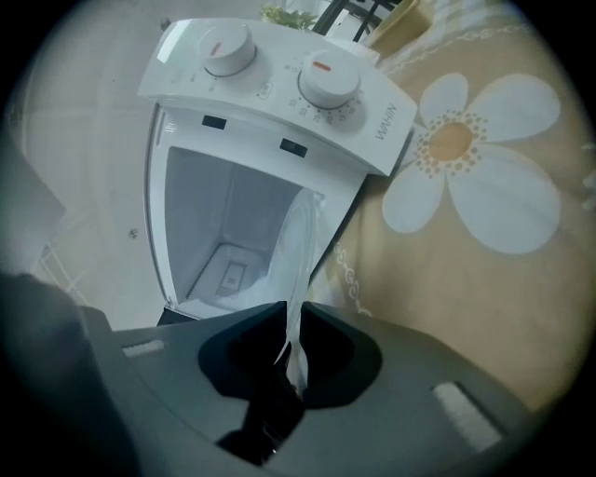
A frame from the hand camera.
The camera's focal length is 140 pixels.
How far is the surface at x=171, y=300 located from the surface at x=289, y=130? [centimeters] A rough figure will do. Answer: 33 cm
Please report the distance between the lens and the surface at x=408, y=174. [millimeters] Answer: 101 mm
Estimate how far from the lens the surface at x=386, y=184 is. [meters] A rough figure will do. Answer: 0.13 m
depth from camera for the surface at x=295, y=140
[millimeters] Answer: 111 mm
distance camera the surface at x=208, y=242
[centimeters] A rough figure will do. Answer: 34 cm
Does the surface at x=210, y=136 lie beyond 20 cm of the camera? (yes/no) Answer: No
